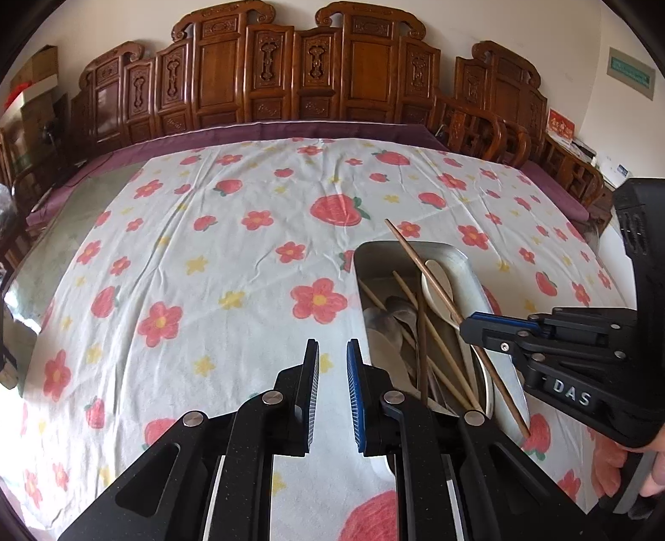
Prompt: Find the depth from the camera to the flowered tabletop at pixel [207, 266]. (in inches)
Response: approximately 11.1 in

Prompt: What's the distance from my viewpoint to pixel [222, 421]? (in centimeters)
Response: approximately 6.9 cm

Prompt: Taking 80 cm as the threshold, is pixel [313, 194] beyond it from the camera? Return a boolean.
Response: false

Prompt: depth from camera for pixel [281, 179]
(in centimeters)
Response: approximately 42.1 cm

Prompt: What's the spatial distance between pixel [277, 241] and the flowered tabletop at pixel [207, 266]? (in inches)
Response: approximately 3.6 in

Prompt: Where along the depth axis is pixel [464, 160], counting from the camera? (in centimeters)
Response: approximately 58.7 cm

